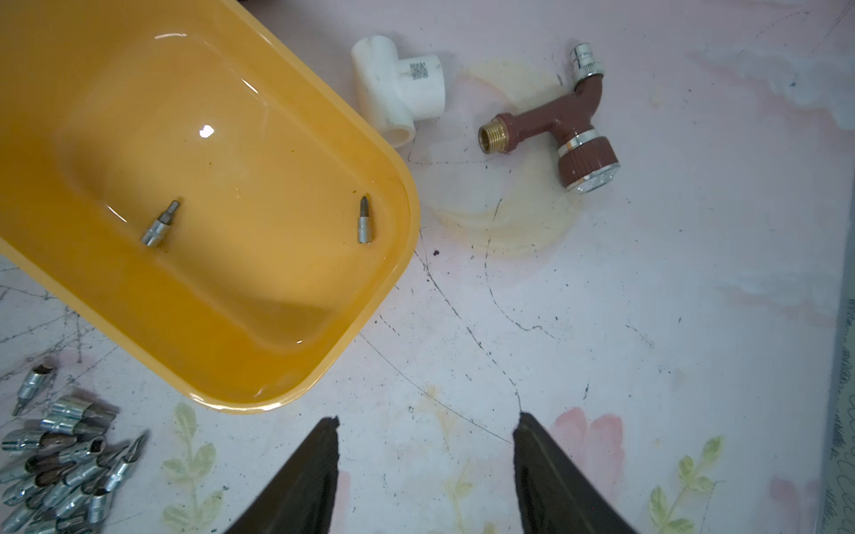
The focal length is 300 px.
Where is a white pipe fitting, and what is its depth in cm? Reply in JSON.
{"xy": [399, 86], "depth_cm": 19.9}
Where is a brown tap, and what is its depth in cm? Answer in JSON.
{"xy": [589, 165], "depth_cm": 21.6}
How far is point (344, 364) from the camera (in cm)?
22.9
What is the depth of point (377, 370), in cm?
23.2
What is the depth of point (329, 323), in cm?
22.1
